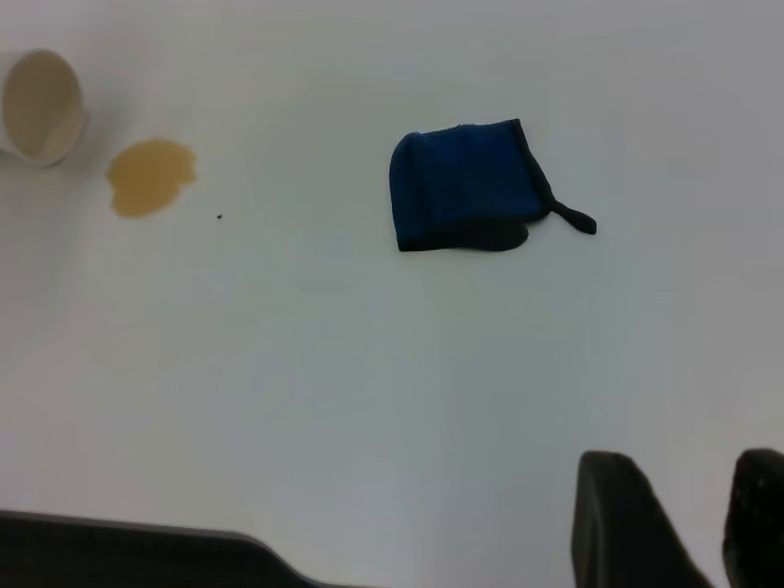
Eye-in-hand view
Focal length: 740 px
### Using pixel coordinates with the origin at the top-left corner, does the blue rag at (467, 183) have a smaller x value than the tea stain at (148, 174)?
No

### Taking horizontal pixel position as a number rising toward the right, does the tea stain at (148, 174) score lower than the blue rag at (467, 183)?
Yes

